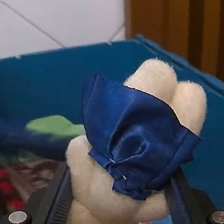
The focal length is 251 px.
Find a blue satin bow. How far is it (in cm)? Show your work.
Position in the image: (137, 143)
Edges: (96, 161), (159, 98)
Apparent size = sqrt((159 - 96)^2 + (161 - 98)^2) = 89 px
Actual size ≈ 3.6 cm
Depth = focal length * actual size / apparent size = 251 * 3.6 / 89 = 10.2 cm
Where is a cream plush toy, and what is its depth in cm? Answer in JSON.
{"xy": [108, 208], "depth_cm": 10.0}
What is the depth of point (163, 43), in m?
0.843
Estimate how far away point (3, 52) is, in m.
0.796
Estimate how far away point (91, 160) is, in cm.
10.6
